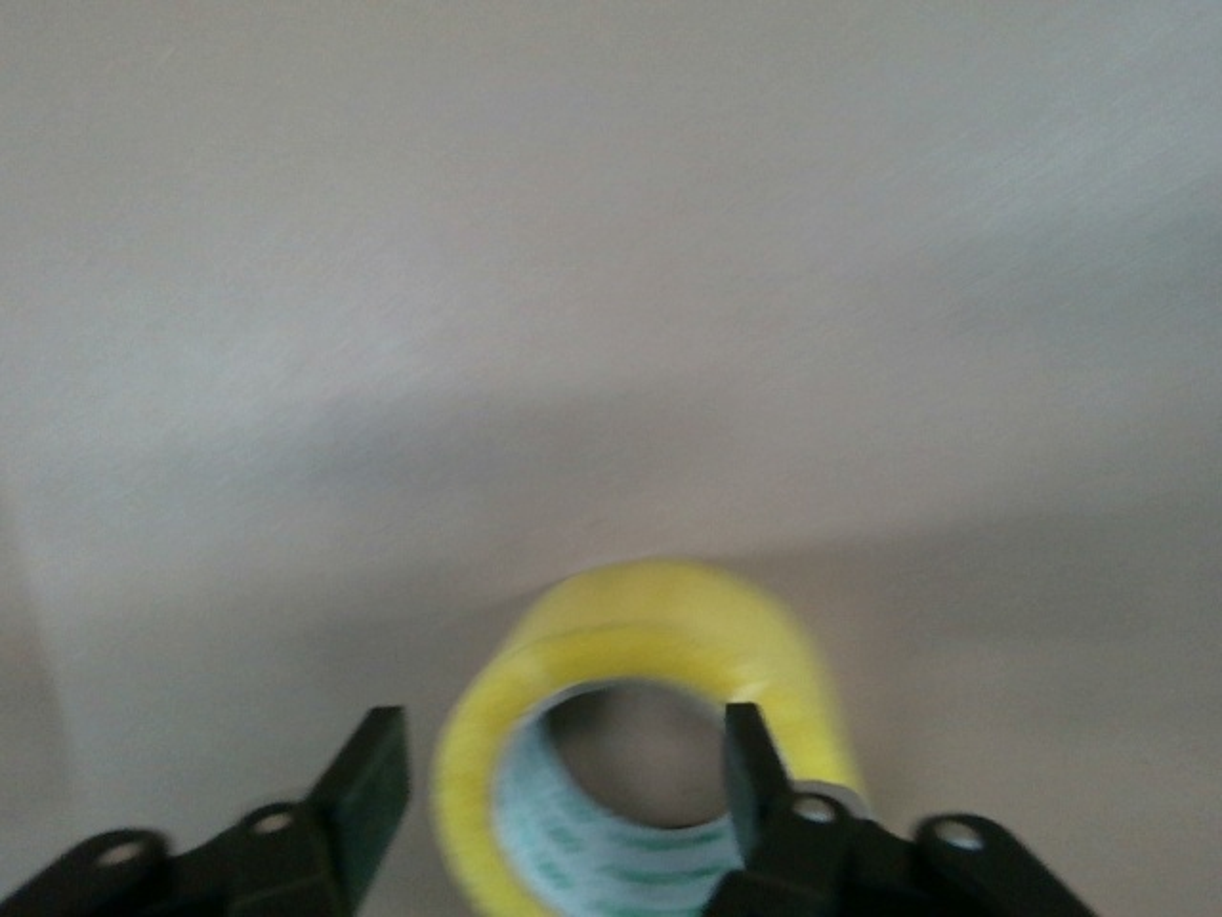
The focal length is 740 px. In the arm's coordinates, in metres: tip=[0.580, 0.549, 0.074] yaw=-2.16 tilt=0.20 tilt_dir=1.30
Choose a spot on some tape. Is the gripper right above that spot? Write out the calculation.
Tape: at (531, 849)
Spot straight below the gripper: (579, 701)
Gap right in the picture ≈ -0.019 m
Gap up in the picture ≈ -0.053 m
Picture right, in the arm's axes = (cos(yaw), sin(yaw)) = (cos(-2.16), sin(-2.16)) = (-0.556, -0.831)
Picture up, in the arm's axes = (-sin(yaw), cos(yaw)) = (0.831, -0.556)
Move = gap right × picture right + gap up × picture up = -0.019 × (-0.556, -0.831) + (-0.053) × (0.831, -0.556) = (-0.033, 0.045) m
Target = tip + move = (0.580, 0.549) + (-0.033, 0.045) = (0.547, 0.594) m
Length of the move = √((-0.033)² + 0.045²) = 0.056 m
Lined up (within 0.02 m)? 0.056 ≥ 0.02, so no
